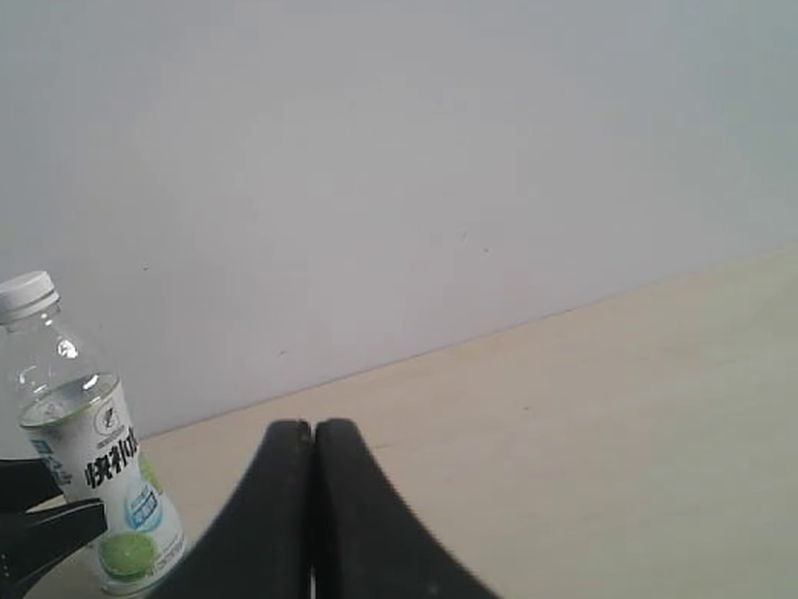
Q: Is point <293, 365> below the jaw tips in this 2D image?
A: no
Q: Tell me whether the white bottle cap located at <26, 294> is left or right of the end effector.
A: left
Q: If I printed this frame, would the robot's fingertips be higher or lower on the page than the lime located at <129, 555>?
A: higher
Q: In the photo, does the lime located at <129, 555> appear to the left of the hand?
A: yes
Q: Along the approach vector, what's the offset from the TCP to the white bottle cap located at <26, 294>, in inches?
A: 12 inches
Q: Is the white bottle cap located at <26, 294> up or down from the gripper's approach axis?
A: down
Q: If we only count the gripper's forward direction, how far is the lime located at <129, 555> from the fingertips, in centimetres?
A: 29 centimetres
